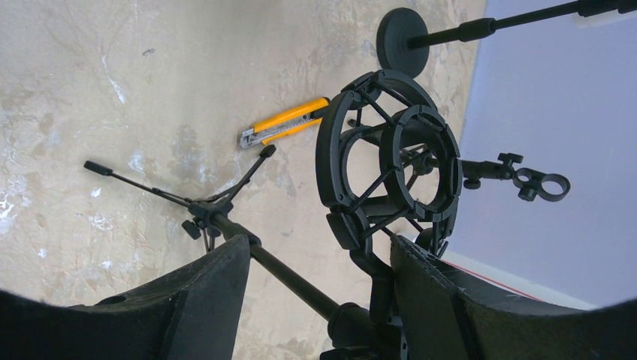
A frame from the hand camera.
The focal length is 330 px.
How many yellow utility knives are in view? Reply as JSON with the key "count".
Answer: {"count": 1}
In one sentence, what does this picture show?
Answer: A black stand with a round shock-mount-style holder is seen from above near a yellow utility knife on a worn, pale surface, with dark gripper fingers at the bottom edge.
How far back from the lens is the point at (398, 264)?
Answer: The depth is 13.0cm.
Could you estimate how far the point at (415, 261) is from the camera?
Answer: The depth is 10.8cm.
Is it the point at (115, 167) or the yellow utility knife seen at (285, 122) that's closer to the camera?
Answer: The closer one is the point at (115, 167).
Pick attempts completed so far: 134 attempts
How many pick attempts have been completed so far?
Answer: 134 attempts
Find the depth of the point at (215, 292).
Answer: I'd estimate 9.7cm.
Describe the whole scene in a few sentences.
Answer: Two dark gripper fingers reach in from the bottom edge around a black stand with small splayed legs and a round, ring-shaped holder. A yellow utility knife lies on the scuffed, pale surface behind it, and another black stand with a round base is at the top. A plain pale bluish area fills the right side.
